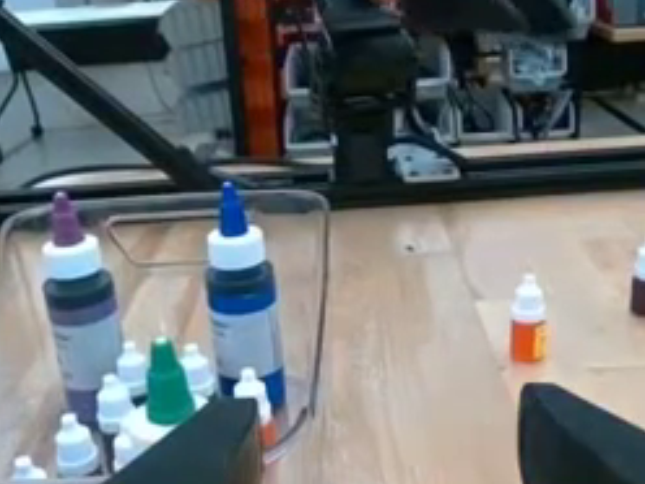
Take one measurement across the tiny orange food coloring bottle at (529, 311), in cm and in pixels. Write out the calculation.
Actual span ≈ 4.9 cm
Endpoints: (529, 274), (529, 363)
Apparent span = 363 − 274 = 89 px
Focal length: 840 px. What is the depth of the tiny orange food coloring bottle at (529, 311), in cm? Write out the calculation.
Distance from the camera = focal length × actual span ÷ apparent span = 840 × 4.9 ÷ 89 = 46.2 cm
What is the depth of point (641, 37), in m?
1.922
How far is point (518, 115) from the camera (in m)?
2.213
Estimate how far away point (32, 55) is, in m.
0.704
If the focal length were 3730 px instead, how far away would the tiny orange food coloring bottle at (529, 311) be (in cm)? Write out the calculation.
Distance from the camera = focal length × actual span ÷ apparent span = 3730 × 4.9 ÷ 89 = 205.4 cm
